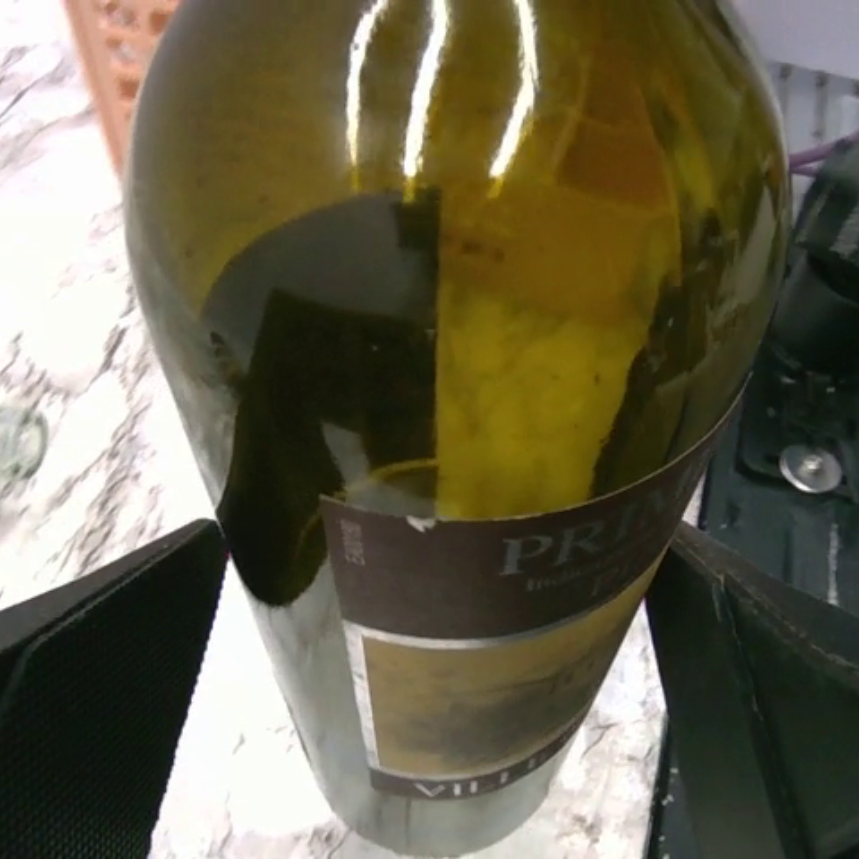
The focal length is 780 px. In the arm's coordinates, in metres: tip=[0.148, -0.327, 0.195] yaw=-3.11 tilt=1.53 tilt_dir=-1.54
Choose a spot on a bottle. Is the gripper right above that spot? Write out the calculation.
Bottle: pixel (457, 204)
Spot straight below the gripper: (409, 783)
Offset right in the image ≈ -0.001 m
Offset up in the image ≈ -0.018 m (as if seen from straight overhead; perspective puts the point's pixel above the landing spot)
Image right, in the arm's axes = (cos(yaw), sin(yaw)) = (cos(-3.11), sin(-3.11)) = (-1.000, -0.032)
Image up, in the arm's axes = (-sin(yaw), cos(yaw)) = (0.032, -1.000)
Move = offset right * image right + offset up * image up = -0.001 * (-1.000, -0.032) + (-0.018) * (0.032, -1.000) = (0.000, 0.018) m
Goal = tip + move = (0.148, -0.327) + (0.000, 0.018) = (0.148, -0.309) m
Distance to move = sqrt(0.000^2 + 0.018^2) = 0.018 m
Lined up (within 0.02 m)? 0.018 < 0.02, so yes
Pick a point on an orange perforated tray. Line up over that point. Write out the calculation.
Orange perforated tray: pixel (115, 67)
Spot straight below the gripper: (409, 783)
Offset right in the image ≈ -0.168 m
Offset up in the image ≈ 0.327 m
Image right, in the arm's axes = (cos(yaw), sin(yaw)) = (cos(-3.11), sin(-3.11)) = (-1.000, -0.032)
Image up, in the arm's axes = (-sin(yaw), cos(yaw)) = (0.032, -1.000)
Move = offset right * image right + offset up * image up = -0.168 * (-1.000, -0.032) + 0.327 * (0.032, -1.000) = (0.178, -0.322) m
Goal = tip + move = (0.148, -0.327) + (0.178, -0.322) = (0.326, -0.649) m
Distance to move = sqrt(0.178^2 + (-0.322)^2) = 0.368 m
Lined up to begin with (within 0.02 m)? 0.368 >= 0.02, so no
